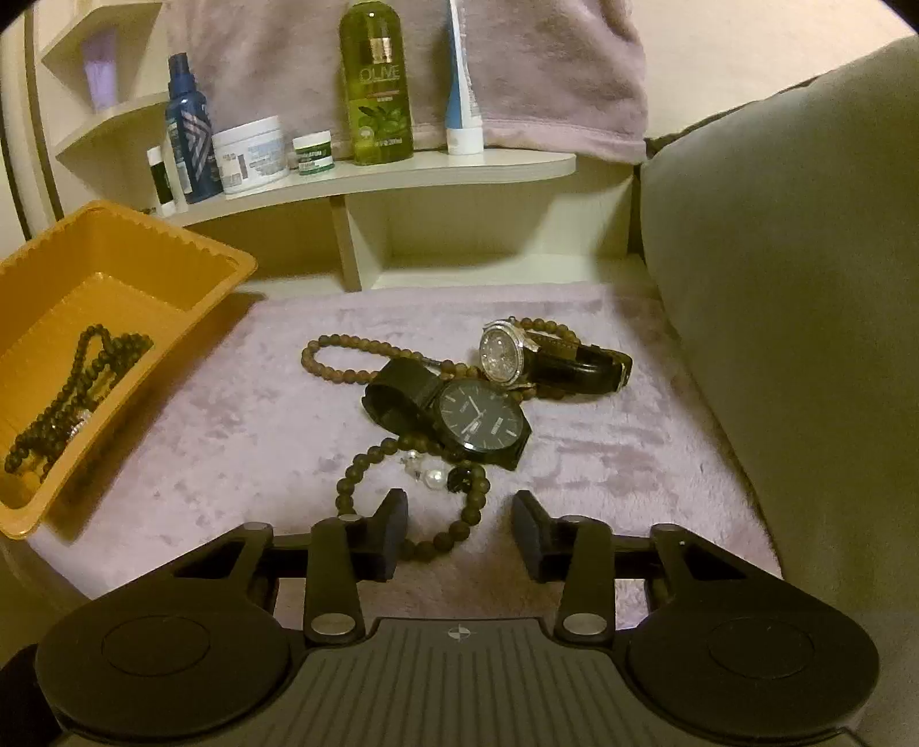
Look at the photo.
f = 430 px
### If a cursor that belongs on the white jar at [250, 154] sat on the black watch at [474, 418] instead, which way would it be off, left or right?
right

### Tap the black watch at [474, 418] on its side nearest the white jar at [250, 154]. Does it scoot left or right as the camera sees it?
right

